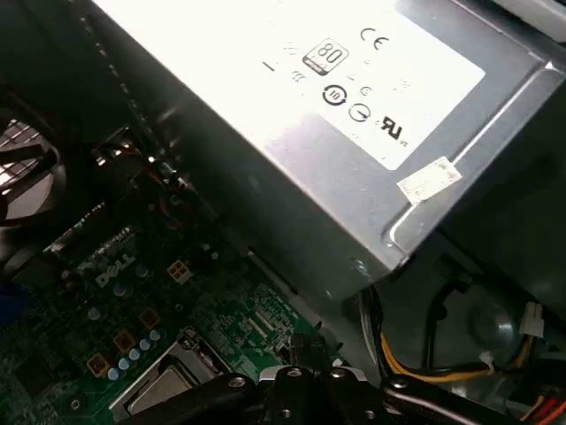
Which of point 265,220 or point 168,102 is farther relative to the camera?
point 265,220

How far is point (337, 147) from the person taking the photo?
0.291 feet

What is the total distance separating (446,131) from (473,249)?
15.8 centimetres

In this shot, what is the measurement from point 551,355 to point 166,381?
21.8cm

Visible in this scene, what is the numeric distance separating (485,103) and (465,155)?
0.02m

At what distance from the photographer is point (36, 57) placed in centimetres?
14.0

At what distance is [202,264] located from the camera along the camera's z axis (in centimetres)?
22.0

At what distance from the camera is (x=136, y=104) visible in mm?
175

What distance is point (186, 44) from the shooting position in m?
0.10

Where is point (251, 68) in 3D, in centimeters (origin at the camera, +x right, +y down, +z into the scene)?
(-0.9, -4.1, 9.6)

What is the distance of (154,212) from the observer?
229mm

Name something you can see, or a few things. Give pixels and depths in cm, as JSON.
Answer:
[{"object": "cpu", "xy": [164, 390], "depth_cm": 19.1}]

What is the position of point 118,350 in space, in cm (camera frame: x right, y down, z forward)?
(-9.5, 7.7, 20.1)

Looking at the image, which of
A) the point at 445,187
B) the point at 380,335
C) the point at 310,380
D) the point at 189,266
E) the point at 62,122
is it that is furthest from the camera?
the point at 189,266

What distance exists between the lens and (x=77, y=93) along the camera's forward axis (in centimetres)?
16.3

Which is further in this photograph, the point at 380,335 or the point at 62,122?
the point at 380,335

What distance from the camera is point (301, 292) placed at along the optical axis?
0.21m

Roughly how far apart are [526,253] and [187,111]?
18.6 cm
